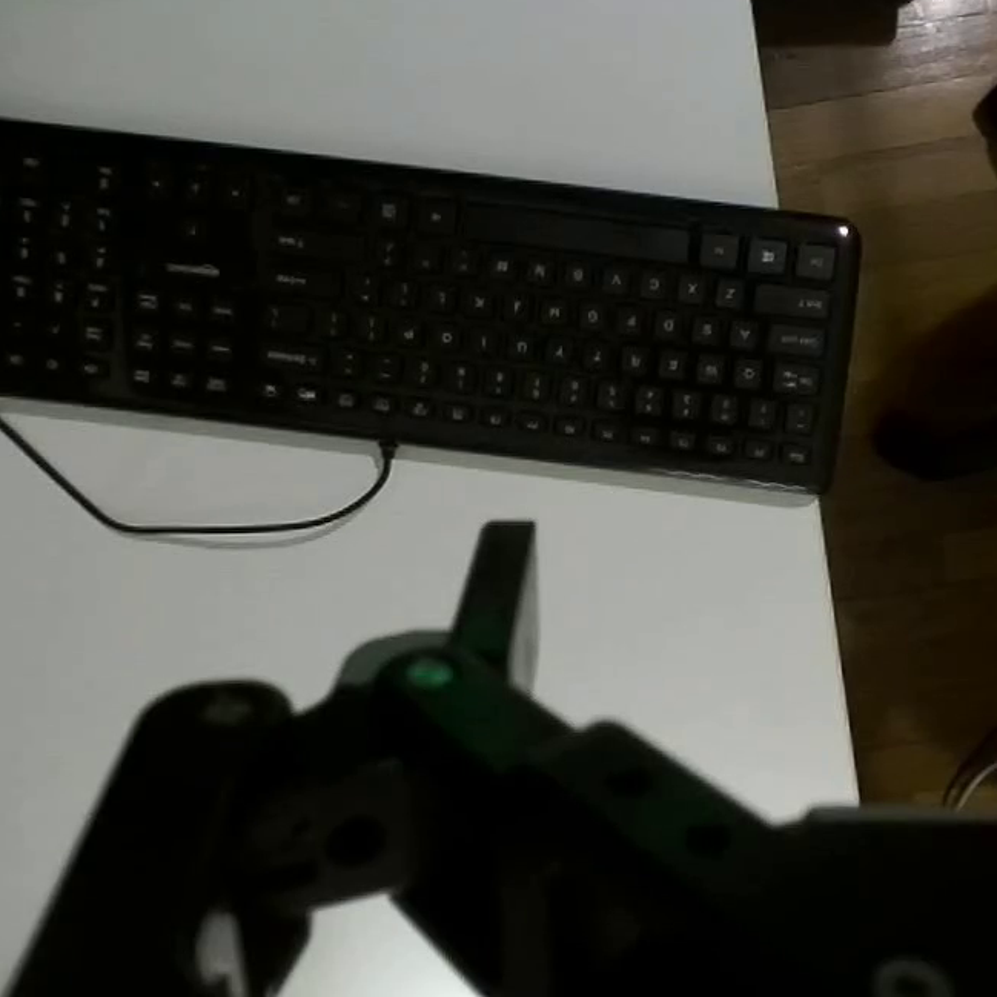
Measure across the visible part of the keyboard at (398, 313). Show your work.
Physical span ≈ 13.3 cm
Edges: (384, 439), (416, 167)
Span in pixels = sqrt((416 - 384)^2 + (439 - 167)^2) = 274 px
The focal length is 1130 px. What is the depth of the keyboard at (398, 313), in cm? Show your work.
Depth = focal length * physical span / span in pixels = 1130 * 13.3 / 274 = 54.9 cm
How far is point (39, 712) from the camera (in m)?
0.606
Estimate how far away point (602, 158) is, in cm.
55.1
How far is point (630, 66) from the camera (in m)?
0.545
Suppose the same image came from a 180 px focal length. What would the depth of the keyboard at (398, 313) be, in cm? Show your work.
Depth = focal length * physical span / span in pixels = 180 * 13.3 / 274 = 8.7 cm
